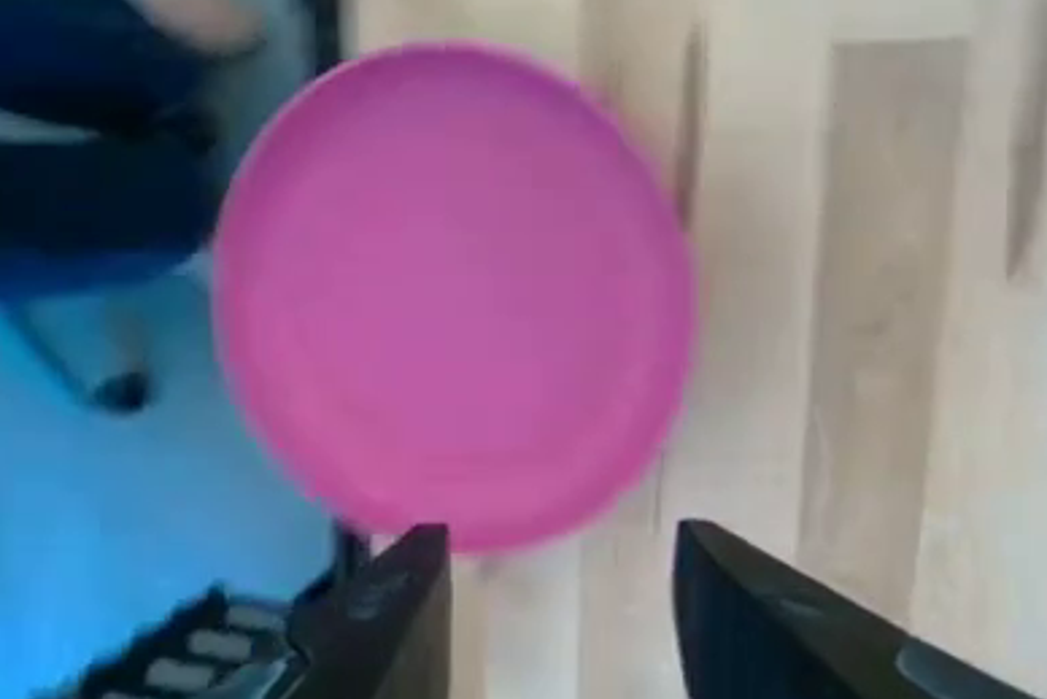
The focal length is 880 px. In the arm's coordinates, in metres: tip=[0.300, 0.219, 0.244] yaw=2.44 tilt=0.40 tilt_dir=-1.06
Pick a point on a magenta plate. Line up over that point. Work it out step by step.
Magenta plate: at (454, 295)
Where the gripper would land: (759, 330)
Offset right in the picture ≈ -0.118 m
Offset up in the picture ≈ 0.011 m
Picture right, in the arm's axes = (cos(yaw), sin(yaw)) = (cos(2.44), sin(2.44)) = (-0.764, 0.645)
Picture up, in the arm's axes = (-sin(yaw), cos(yaw)) = (-0.645, -0.764)
Move = offset right × picture right + offset up × picture up = -0.118 × (-0.764, 0.645) + 0.011 × (-0.645, -0.764) = (0.083, -0.085) m
Goal = tip + move = (0.300, 0.219) + (0.083, -0.085) = (0.383, 0.134) m
Distance to move = √(0.083² + (-0.085)²) = 0.119 m
Lined up before moving (within 0.02 m)? 0.119 ≥ 0.02, so no
